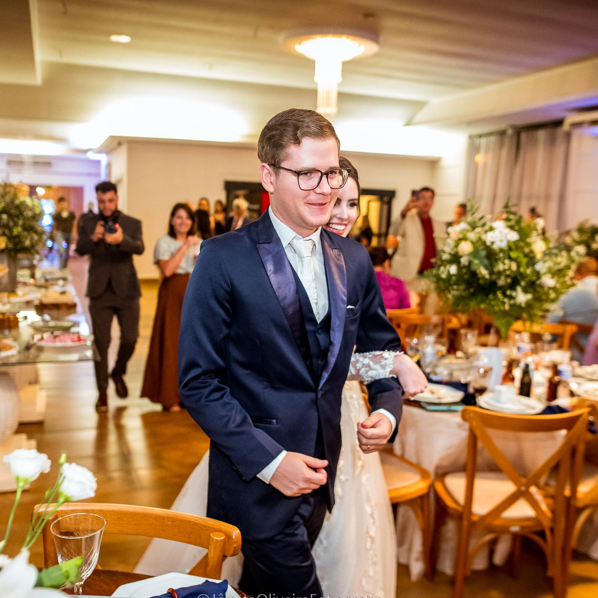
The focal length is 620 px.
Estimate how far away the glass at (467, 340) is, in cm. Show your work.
Endpoints: (469, 327), (469, 356)
True size ≈ 16.9 cm
Size in the image = 356 - 327 = 29 px
Distance = focal length · true size / size in the image = 620 · 16.9 / 29 = 361.3 cm
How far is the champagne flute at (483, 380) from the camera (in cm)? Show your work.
Endpoints: (483, 364), (480, 395)
True size ≈ 14.1 cm
Size in the image = √((483 - 480)² + (395 - 364)²) = 31 px
Distance = focal length · true size / size in the image = 620 · 14.1 / 31 = 282.0 cm
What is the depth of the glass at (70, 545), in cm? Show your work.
Endpoints: (93, 513), (76, 594)
True size ≈ 14.5 cm
Size in the image = √((93 - 76)² + (594 - 513)²) = 83 px
Distance = focal length · true size / size in the image = 620 · 14.5 / 83 = 108.3 cm
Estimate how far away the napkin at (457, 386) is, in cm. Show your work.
Endpoints: (443, 381), (473, 405)
True size ≈ 17.8 cm
Size in the image = √((473 - 443)² + (405 - 381)²) = 38 px
Distance = focal length · true size / size in the image = 620 · 17.8 / 38 = 290.4 cm
